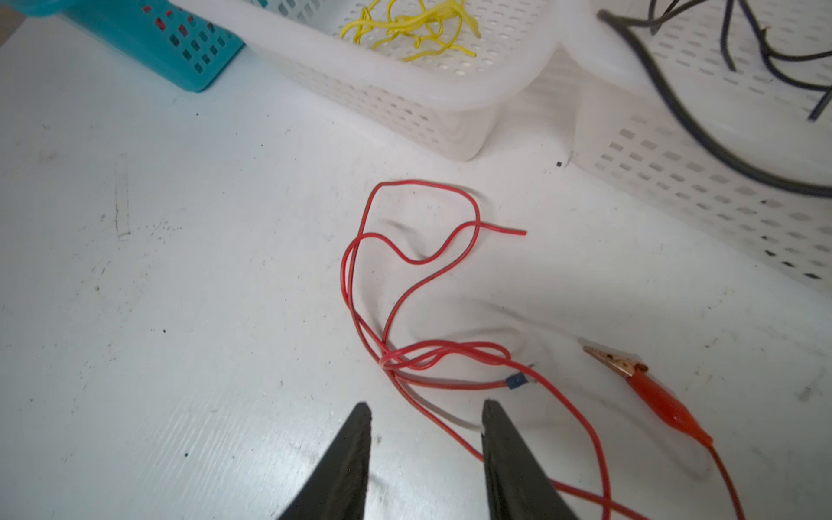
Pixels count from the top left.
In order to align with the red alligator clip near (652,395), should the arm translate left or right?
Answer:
Right
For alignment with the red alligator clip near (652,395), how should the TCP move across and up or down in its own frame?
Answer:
0.123 m to the right / 0.048 m down
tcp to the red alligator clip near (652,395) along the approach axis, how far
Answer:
0.044 m
